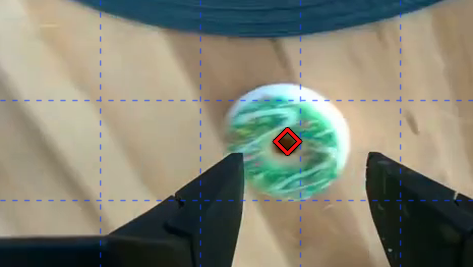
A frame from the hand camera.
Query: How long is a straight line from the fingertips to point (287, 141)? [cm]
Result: ~2.7cm
